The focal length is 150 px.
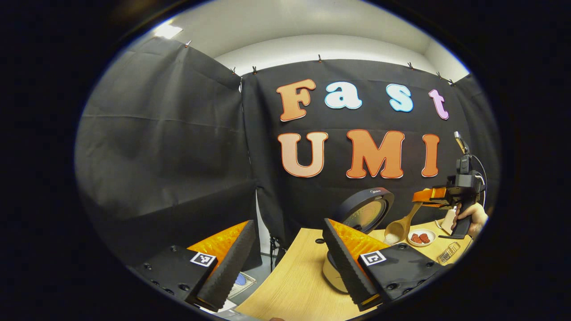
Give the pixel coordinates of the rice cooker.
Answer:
(333, 273)

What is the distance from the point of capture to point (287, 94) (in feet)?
2.859

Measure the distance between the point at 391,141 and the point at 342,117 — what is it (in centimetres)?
33.7

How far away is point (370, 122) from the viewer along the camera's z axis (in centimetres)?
69.8

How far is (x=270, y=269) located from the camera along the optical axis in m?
1.065

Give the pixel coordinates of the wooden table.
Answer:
(290, 285)

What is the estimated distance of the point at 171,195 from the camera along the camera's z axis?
40.4 centimetres

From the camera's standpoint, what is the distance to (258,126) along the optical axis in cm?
97.0

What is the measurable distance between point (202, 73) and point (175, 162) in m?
0.595

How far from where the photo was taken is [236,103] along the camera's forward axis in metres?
0.902

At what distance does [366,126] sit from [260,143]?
704 mm

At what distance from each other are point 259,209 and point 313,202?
44.2 centimetres

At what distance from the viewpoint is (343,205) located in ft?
1.120

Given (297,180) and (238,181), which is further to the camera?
(297,180)

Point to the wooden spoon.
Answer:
(400, 226)

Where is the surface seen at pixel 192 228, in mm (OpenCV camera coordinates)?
(-411, 332, 467)

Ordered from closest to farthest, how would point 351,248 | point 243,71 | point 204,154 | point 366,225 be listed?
point 351,248 → point 366,225 → point 204,154 → point 243,71

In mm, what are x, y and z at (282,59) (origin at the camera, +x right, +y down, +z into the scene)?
(-24, -952, 890)

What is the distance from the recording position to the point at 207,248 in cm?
7.9

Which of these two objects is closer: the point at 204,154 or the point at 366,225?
the point at 366,225
